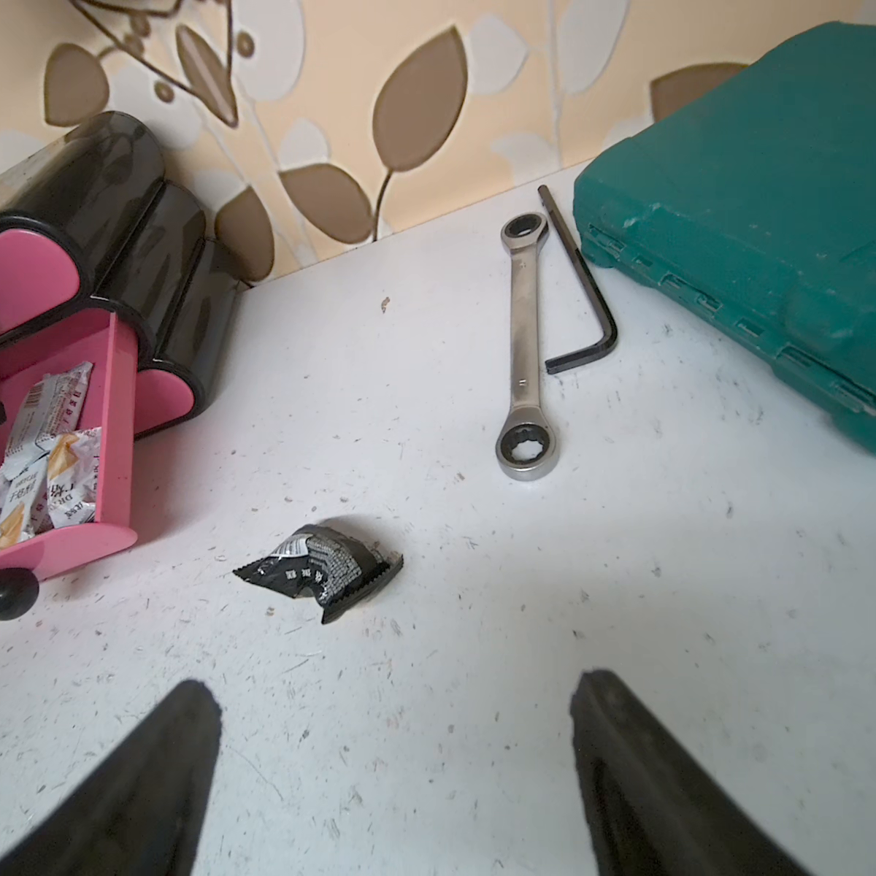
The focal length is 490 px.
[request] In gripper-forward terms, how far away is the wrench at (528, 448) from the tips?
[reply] 183 mm
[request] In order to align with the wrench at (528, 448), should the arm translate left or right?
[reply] Right
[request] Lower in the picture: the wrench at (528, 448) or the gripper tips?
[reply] The gripper tips
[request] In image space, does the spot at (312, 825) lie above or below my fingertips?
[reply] Below
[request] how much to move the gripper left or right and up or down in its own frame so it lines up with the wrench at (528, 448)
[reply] 79 mm right, then 45 mm down
